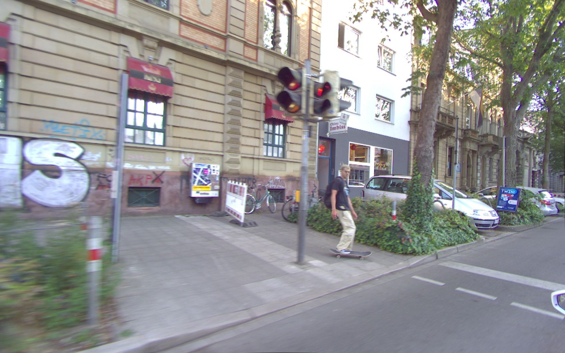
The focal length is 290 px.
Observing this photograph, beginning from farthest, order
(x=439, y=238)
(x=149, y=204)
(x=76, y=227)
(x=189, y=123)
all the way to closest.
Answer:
(x=189, y=123), (x=149, y=204), (x=439, y=238), (x=76, y=227)

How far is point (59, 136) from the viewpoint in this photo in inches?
281

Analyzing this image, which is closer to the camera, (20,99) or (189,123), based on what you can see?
(20,99)

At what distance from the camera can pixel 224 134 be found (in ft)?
32.7

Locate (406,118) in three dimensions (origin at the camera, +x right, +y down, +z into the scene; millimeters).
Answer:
(7662, -3645, 18219)

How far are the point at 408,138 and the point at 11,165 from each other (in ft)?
60.6

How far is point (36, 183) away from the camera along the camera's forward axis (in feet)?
22.6

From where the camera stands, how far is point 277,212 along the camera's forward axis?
10.5 metres

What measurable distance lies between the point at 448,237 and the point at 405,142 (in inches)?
486

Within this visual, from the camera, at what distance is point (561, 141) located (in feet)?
94.6

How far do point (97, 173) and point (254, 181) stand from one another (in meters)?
4.96

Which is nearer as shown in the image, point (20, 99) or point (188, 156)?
point (20, 99)

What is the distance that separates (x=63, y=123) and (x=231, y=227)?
4.87 metres

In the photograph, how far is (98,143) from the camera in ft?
25.4

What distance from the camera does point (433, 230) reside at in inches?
268

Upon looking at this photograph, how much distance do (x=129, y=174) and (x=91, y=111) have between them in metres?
1.82

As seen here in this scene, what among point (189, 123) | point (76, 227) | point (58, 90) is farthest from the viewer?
point (189, 123)

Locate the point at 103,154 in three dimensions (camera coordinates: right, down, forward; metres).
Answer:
(-4.90, -0.62, 7.82)

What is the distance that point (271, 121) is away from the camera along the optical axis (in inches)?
455

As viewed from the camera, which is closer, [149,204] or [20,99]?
[20,99]

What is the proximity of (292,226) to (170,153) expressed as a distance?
171 inches

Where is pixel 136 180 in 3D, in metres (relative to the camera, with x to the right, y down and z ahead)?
(-4.22, 0.04, 8.26)

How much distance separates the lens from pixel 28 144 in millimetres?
6877
